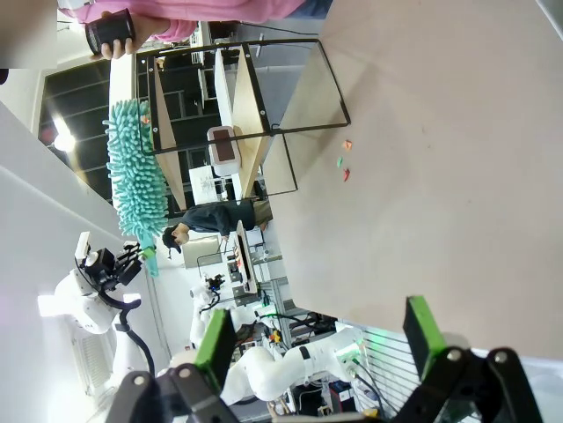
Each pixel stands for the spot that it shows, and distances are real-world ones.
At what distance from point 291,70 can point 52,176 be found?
2533 millimetres

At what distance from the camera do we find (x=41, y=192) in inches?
86.09

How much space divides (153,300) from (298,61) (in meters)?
4.457

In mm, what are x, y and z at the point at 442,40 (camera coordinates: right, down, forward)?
(180, -198, 283)

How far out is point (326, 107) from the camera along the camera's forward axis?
61.2 centimetres

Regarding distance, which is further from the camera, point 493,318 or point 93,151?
point 93,151

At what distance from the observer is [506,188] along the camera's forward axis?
25.5 centimetres

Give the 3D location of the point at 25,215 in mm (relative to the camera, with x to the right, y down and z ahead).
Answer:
(-2012, -21, 1893)

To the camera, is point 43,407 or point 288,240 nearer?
point 288,240

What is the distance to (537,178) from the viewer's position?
0.216 metres

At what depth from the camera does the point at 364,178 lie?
1.746ft

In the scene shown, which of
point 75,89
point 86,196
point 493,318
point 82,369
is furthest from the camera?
point 75,89

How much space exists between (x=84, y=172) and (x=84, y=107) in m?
1.247

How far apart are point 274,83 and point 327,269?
3.055 m

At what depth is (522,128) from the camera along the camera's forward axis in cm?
22.0

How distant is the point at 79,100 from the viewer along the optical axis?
465.9 cm

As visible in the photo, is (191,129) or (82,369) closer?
(82,369)

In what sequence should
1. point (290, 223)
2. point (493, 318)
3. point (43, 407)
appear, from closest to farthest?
1. point (493, 318)
2. point (290, 223)
3. point (43, 407)

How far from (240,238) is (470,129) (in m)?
2.279

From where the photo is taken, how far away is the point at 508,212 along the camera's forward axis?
259 millimetres

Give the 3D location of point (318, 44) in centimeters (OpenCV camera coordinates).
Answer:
(7.4, -35.3, 57.5)

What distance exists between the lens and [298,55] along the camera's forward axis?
261.4 cm

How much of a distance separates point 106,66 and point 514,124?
6.450 meters
